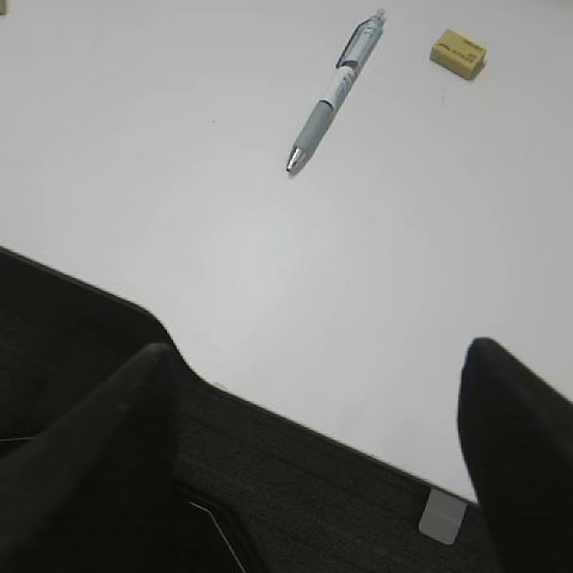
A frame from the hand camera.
Operator: State the lateral offset of the eraser at (454, 53) with respect to the gripper tips.
a. left 9.5 cm
b. right 9.5 cm
Robot: b
Operator: Tell me the along-axis distance from the gripper's tips to the eraser at (454, 53).
a. 97.1 cm
b. 31.8 cm
c. 55.6 cm
d. 18.2 cm
Robot: b
